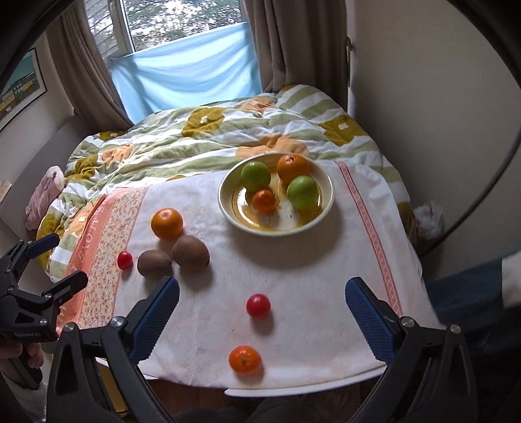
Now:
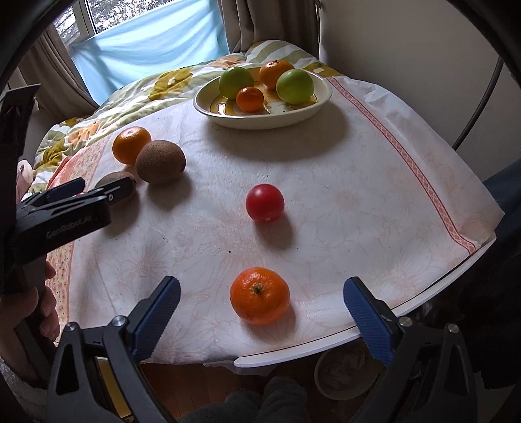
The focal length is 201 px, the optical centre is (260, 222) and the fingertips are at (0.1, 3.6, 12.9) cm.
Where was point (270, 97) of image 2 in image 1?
[283, 193]
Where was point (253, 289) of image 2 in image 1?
[240, 360]
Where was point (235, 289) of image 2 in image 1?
[231, 356]
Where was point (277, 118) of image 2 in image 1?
[281, 235]
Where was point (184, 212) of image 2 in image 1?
[206, 297]
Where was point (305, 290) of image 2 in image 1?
[273, 360]
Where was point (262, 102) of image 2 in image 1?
[274, 204]
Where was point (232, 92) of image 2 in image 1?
[251, 186]
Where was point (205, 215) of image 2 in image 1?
[220, 302]
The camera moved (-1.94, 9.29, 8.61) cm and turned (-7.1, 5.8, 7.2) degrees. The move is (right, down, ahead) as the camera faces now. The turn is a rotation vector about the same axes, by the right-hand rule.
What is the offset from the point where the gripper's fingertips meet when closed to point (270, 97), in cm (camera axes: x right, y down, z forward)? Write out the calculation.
In image 1: (283, 193)
Lens distortion: too large to triangulate
Depth ≈ 26.2 cm
Right of the camera ≈ 1.5 cm
Down from the camera ≈ -19.1 cm
Offset = (right, down, depth) - fingertips = (1.5, -19.1, 26.2) - (0.1, 3.6, 12.9) = (1.4, -22.7, 13.3) cm
Between the fingers? no
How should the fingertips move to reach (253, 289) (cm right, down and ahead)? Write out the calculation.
In image 1: (240, 360)
Lens distortion: too large to triangulate
Depth ≈ 11.3 cm
Right of the camera = (x - centre x) * depth / focal length = (253 - 260) * 11.3 / 201 = -0.4 cm
Down from the camera = (y - centre y) * depth / focal length = (289 - 222) * 11.3 / 201 = 3.8 cm
Offset = (right, down, depth) - fingertips = (-0.4, 3.8, 11.3) - (0.1, 3.6, 12.9) = (-0.5, 0.2, -1.6) cm
Between the fingers? yes
